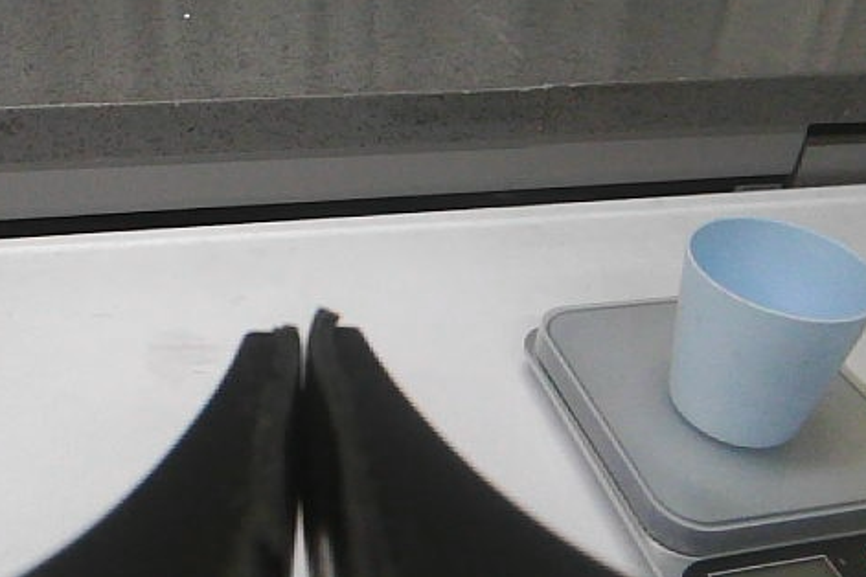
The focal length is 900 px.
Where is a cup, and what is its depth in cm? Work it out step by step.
Pixel: (767, 375)
Edges: (704, 430), (805, 228)
Apparent size = √((805 − 704)² + (430 − 228)²) = 226 px
Physical size ≈ 10.0 cm
Distance = focal length × physical size ÷ apparent size = 900 × 10.0 ÷ 226 = 39.8 cm
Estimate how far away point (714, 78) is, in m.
0.618
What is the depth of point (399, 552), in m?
0.068
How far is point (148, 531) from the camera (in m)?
0.072
